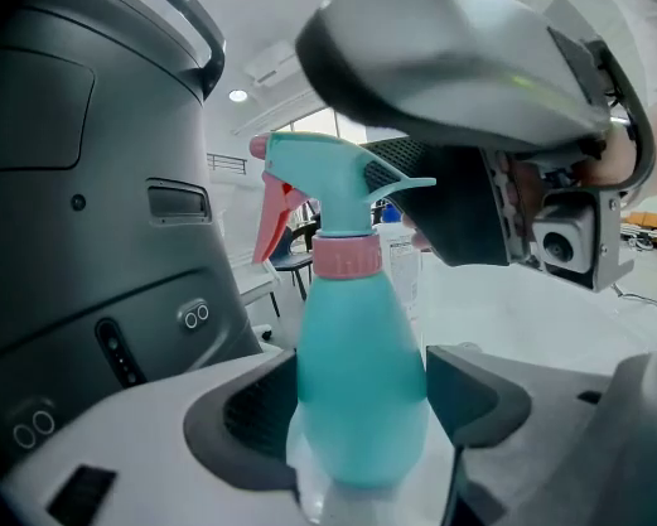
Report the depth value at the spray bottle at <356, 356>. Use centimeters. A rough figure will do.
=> ~7 cm.
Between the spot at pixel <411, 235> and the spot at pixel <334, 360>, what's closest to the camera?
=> The spot at pixel <334, 360>.
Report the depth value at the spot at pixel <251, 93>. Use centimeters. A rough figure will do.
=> ~418 cm.
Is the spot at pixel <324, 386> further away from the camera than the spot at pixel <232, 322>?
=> No.
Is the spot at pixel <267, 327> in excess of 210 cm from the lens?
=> No.
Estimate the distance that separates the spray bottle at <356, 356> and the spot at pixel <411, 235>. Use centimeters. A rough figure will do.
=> ~21 cm.
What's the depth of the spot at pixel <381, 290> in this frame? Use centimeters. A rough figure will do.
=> ~7 cm.
